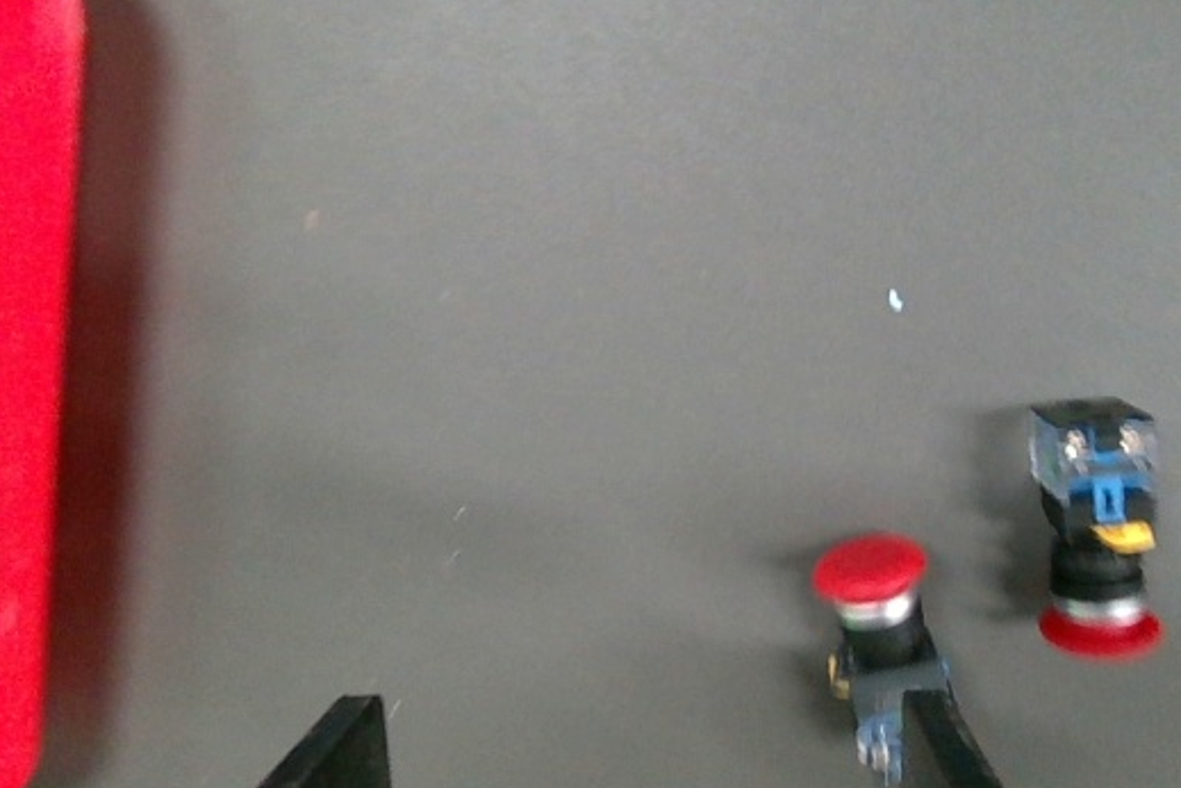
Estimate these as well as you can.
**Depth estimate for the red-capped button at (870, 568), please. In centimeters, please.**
29.9cm

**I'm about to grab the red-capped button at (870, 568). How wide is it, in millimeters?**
39mm

